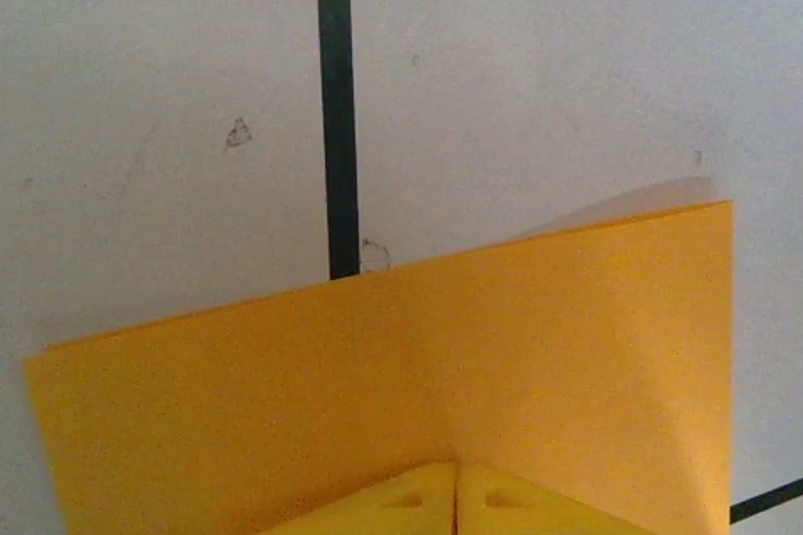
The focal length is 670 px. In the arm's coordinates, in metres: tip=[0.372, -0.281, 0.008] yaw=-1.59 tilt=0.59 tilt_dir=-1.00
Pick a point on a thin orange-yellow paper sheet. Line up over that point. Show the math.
Thin orange-yellow paper sheet: pixel (562, 359)
Going straight down, the gripper lands at: (451, 495)
Error right in the image ~ 0.018 m
Error up in the image ~ 0.018 m
Image right, in the arm's axes = (cos(yaw), sin(yaw)) = (cos(-1.59), sin(-1.59)) = (-0.019, -1.000)
Image up, in the arm's axes = (-sin(yaw), cos(yaw)) = (1.000, -0.019)
Move = error right * image right + error up * image up = 0.018 * (-0.019, -1.000) + 0.018 * (1.000, -0.019) = (0.018, -0.018) m
Target = tip + move = (0.372, -0.281) + (0.018, -0.018) = (0.390, -0.299) m
Length of the move = sqrt(0.018**2 + (-0.018)**2) = 0.025 m
Lined up before the move (within 0.02 m)? 0.025 >= 0.02, so no
